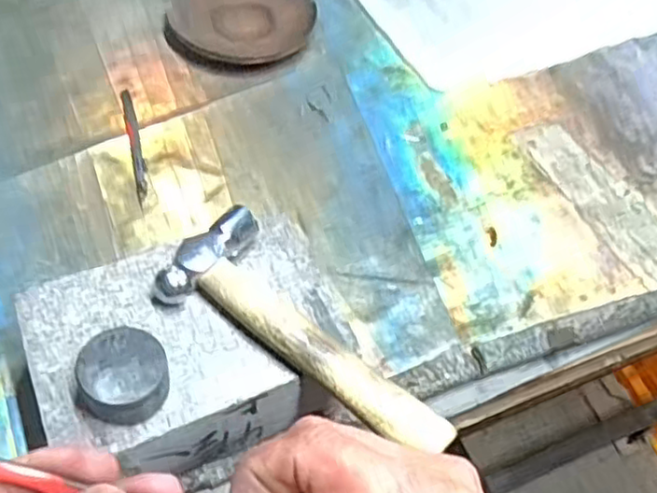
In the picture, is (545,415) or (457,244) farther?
(545,415)

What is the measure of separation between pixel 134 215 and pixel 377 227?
0.156 m

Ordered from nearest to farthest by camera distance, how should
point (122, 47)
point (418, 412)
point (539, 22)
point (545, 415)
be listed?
point (418, 412) → point (122, 47) → point (539, 22) → point (545, 415)

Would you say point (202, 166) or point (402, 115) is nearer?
point (202, 166)

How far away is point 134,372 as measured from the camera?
0.888 feet

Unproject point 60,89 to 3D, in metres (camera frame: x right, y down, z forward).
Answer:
(-0.195, -0.113, 0.481)

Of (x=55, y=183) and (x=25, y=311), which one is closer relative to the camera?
(x=25, y=311)

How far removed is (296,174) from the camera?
1.518 feet

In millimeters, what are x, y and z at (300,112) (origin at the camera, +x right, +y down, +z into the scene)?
(-22, -96, 499)

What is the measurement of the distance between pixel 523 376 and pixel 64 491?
28.1cm

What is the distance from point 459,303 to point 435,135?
0.144 m

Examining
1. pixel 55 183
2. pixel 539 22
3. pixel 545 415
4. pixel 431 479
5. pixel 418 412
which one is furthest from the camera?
pixel 545 415

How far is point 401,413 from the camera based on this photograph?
28.6cm

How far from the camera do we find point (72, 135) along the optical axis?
1.494 ft

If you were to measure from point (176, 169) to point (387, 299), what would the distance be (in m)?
0.164

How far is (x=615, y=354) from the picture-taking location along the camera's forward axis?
1.409 ft

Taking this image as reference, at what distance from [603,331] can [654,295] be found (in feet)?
0.135

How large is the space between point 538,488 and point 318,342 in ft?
2.508

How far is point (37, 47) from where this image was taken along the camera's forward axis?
19.89 inches

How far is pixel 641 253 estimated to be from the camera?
46.2cm

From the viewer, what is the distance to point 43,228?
1.334 feet

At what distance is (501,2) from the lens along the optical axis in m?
0.618

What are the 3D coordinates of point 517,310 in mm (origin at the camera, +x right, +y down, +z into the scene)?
(112, 39, 418)
